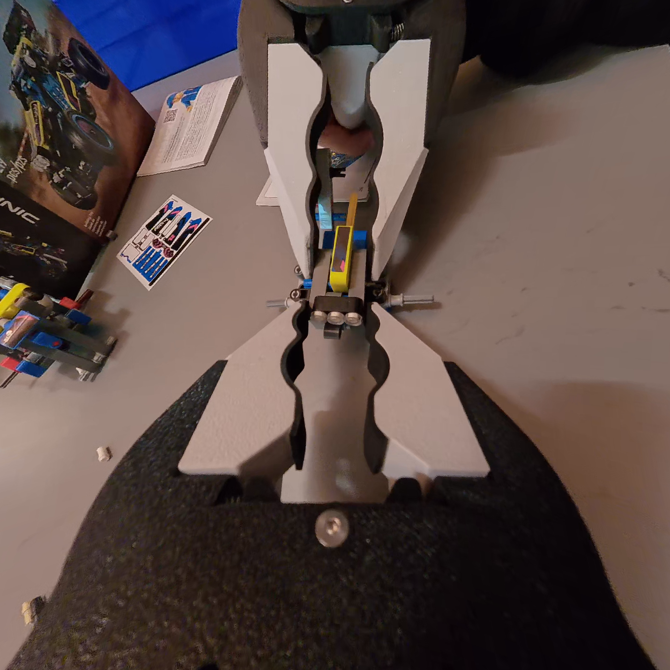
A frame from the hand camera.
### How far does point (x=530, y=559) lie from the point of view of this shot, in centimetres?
4.9 cm

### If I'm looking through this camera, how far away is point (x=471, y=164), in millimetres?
186 mm

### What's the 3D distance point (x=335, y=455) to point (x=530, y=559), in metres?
0.107 m

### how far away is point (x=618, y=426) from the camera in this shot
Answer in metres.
0.116 m

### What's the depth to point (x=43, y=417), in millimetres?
229 mm

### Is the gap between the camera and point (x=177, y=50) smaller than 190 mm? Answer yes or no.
No

